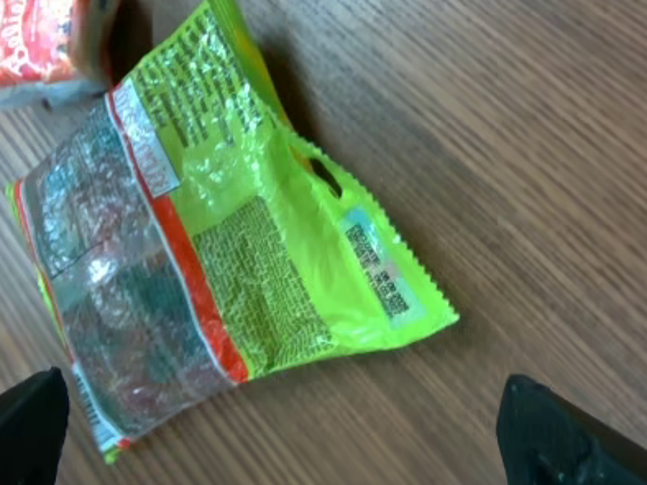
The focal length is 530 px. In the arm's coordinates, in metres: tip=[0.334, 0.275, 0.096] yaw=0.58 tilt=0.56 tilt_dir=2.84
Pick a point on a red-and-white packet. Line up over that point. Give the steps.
Red-and-white packet: pixel (41, 13)
Going straight down, the gripper lands at: (381, 310)
Error right in the image: about -0.133 m
Error up in the image: about 0.110 m
Image right, in the arm's axes = (cos(yaw), sin(yaw)) = (cos(0.58), sin(0.58)) = (0.836, 0.548)
Image up, in the arm's axes = (-sin(yaw), cos(yaw)) = (-0.548, 0.836)
Move = error right * image right + error up * image up = -0.133 * (0.836, 0.548) + 0.110 * (-0.548, 0.836) = (-0.171, 0.019) m
Target = tip + move = (0.334, 0.275) + (-0.171, 0.019) = (0.163, 0.294) m
Length of the move = sqrt((-0.171)^2 + 0.019^2) = 0.172 m
Lined up to begin with (within 0.02 m)? 0.172 >= 0.02, so no
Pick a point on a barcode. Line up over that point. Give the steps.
Barcode: pixel (107, 436)
Going straight down, the gripper lands at: (381, 310)
Error right in the image: about -0.115 m
Error up in the image: about -0.063 m
Image right, in the arm's axes = (cos(yaw), sin(yaw)) = (cos(0.58), sin(0.58)) = (0.836, 0.548)
Image up, in the arm's axes = (-sin(yaw), cos(yaw)) = (-0.548, 0.836)
Move = error right * image right + error up * image up = -0.115 * (0.836, 0.548) + (-0.063) * (-0.548, 0.836) = (-0.062, -0.116) m
Target = tip + move = (0.334, 0.275) + (-0.062, -0.116) = (0.272, 0.159) m
Length of the move = sqrt((-0.062)^2 + (-0.116)^2) = 0.132 m
Lined up to begin with (within 0.02 m)? 0.132 >= 0.02, so no
